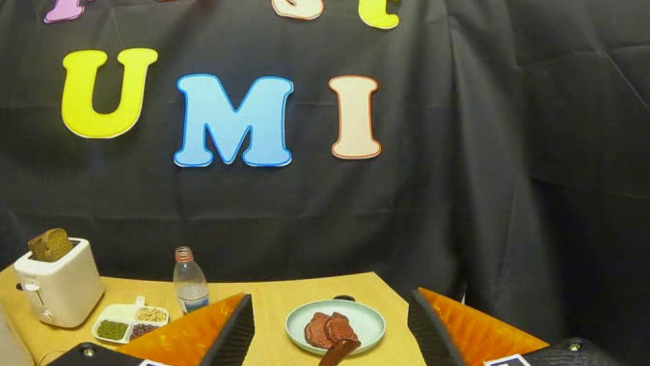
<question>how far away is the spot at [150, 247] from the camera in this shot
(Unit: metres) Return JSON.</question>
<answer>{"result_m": 0.848}</answer>
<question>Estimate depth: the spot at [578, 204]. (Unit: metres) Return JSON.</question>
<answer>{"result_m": 0.617}</answer>
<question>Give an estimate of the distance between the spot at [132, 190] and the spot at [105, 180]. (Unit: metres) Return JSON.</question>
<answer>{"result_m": 0.102}</answer>
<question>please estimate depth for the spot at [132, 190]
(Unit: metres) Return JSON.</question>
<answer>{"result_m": 0.822}</answer>
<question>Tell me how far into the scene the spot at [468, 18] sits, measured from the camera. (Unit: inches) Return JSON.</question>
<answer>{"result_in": 39.3}</answer>
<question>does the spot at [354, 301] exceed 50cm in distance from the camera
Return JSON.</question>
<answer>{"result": true}</answer>
